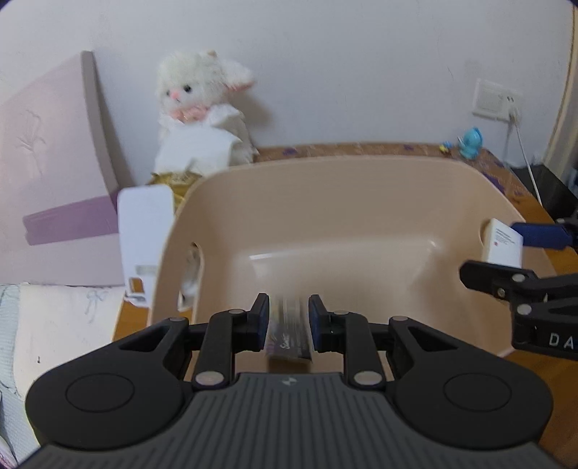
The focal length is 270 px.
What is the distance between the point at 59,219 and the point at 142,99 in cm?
34.4

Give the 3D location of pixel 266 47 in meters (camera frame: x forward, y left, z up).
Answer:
(0.386, 0.038, 0.328)

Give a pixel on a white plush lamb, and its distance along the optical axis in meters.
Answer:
(202, 108), 0.355 meters

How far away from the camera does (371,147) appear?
1.686 ft

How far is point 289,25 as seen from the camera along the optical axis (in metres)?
0.358

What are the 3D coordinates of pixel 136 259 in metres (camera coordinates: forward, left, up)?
(0.237, 0.150, -0.024)

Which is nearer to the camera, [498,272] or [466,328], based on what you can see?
[498,272]

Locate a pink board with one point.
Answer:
(54, 173)

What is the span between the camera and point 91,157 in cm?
40.1

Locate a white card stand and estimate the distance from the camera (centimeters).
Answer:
[144, 231], 23.3 centimeters

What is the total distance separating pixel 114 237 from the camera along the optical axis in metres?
0.510

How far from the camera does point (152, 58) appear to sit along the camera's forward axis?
36.8 cm

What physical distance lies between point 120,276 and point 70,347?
9.92 inches

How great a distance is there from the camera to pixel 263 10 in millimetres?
334

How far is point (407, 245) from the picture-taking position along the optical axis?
1.040 ft

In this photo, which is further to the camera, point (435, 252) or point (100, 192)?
point (100, 192)

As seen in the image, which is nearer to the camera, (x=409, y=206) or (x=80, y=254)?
(x=409, y=206)

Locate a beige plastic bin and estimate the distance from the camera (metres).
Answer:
[346,201], 0.279 metres

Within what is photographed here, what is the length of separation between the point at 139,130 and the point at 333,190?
0.439 metres

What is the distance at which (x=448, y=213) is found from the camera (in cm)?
28.0

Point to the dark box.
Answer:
(289, 335)

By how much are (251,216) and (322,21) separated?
1.213 feet
